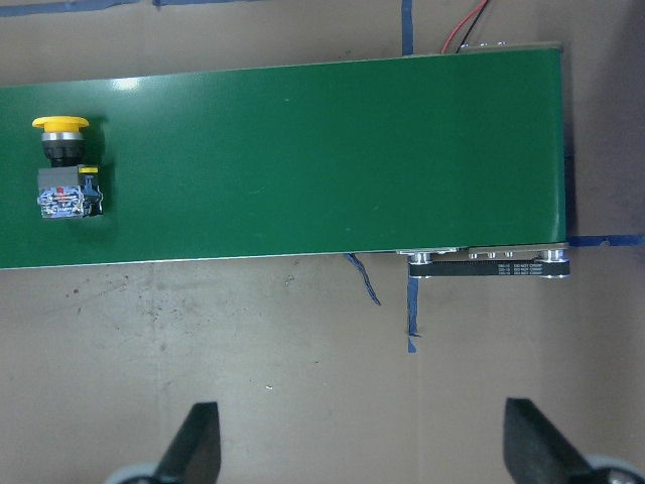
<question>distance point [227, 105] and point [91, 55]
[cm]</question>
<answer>Close to 18 centimetres.</answer>
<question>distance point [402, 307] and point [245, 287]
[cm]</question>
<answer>Close to 15 centimetres.</answer>
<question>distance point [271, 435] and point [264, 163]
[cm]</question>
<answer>Close to 27 centimetres.</answer>
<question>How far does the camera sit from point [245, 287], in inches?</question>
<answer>It's 18 inches away.</answer>
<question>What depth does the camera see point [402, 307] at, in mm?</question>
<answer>It's 449 millimetres away.</answer>
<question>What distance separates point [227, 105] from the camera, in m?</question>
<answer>Somewhere near 0.38 metres.</answer>
